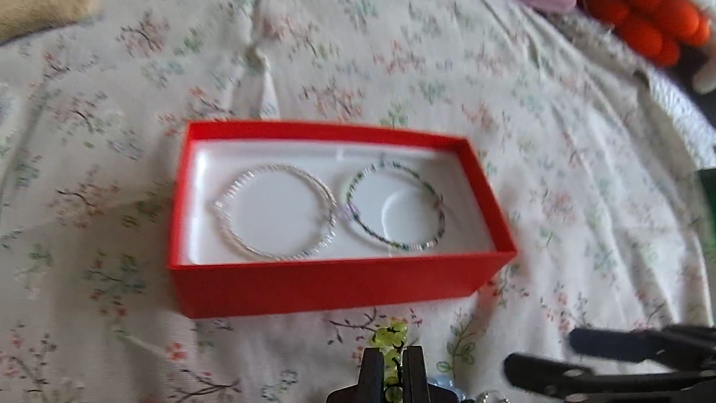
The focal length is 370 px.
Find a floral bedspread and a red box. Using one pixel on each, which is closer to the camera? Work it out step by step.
Floral bedspread: pixel (112, 387), depth ~ 14.0 cm
Red box: pixel (307, 285), depth ~ 17.1 cm
Depths: 14.0 < 17.1
Closer to the camera: floral bedspread
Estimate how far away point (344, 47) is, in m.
0.32
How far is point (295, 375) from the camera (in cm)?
18.4
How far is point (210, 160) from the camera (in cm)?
18.1
